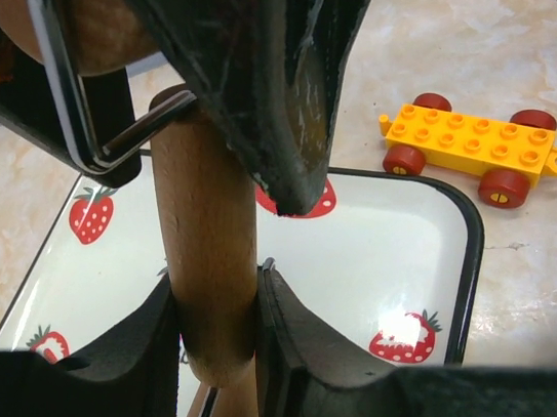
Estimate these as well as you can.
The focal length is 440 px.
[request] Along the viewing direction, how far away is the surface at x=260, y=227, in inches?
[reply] 13.7 inches
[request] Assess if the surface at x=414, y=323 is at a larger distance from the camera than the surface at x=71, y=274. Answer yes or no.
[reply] no
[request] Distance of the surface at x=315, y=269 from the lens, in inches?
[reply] 12.5 inches
